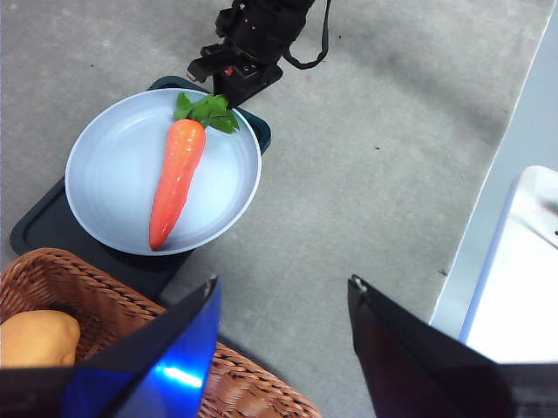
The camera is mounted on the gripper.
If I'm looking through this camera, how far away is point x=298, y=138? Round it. ~48 centimeters
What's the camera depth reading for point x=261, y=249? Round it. ~42 centimeters
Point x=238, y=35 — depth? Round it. ~37 centimeters
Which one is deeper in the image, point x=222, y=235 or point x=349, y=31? point x=349, y=31
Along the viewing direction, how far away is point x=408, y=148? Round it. ~48 centimeters
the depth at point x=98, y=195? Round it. ~42 centimeters
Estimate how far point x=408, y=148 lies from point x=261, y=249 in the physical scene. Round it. ~22 centimeters
